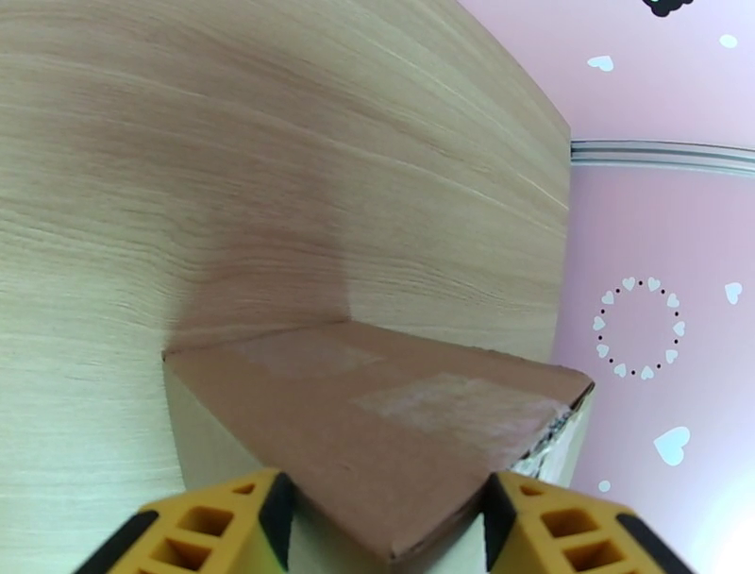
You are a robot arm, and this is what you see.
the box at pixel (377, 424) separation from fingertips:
3.1 centimeters
